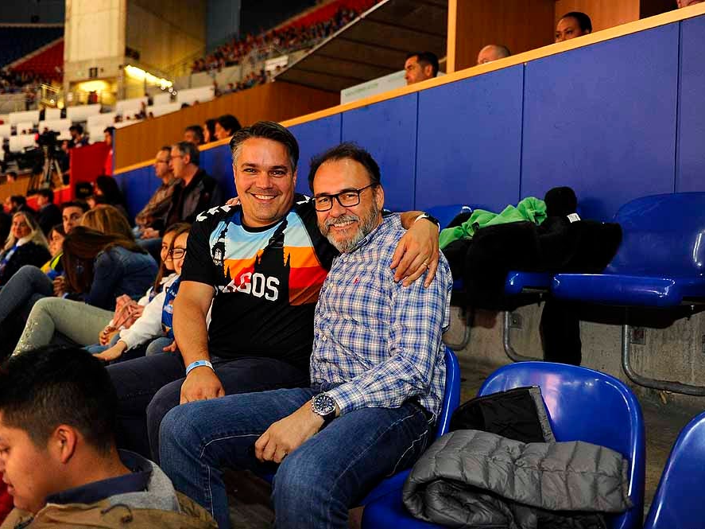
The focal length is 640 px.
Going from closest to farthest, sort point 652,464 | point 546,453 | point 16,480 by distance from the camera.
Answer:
point 16,480 → point 546,453 → point 652,464

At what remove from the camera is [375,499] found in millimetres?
1236

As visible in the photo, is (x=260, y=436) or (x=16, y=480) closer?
(x=16, y=480)

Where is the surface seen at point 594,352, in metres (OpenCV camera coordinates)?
(1.06, 0.38, 2.82)

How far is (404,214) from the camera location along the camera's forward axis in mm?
1679

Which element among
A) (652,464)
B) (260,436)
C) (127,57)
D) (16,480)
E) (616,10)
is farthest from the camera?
(127,57)

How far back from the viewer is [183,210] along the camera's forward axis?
185 inches

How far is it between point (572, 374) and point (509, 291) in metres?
1.08

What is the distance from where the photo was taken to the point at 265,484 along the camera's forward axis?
2136mm

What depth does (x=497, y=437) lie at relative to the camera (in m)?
1.17

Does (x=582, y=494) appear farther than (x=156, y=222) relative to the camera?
No

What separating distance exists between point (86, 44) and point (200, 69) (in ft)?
11.9

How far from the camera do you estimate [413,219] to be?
163cm

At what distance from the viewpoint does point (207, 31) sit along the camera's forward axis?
20337mm

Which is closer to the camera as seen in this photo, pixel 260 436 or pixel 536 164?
pixel 260 436

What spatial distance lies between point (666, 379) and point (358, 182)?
66.4 inches

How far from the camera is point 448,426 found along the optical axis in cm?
141

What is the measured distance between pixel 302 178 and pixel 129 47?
52.7ft

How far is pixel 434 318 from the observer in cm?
136

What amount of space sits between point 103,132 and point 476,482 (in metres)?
16.3

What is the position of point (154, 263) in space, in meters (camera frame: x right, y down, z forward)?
(-1.02, 0.00, 3.29)

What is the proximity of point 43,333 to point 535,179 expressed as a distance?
234 centimetres

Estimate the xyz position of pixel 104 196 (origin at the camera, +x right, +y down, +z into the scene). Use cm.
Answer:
(-251, -69, 647)
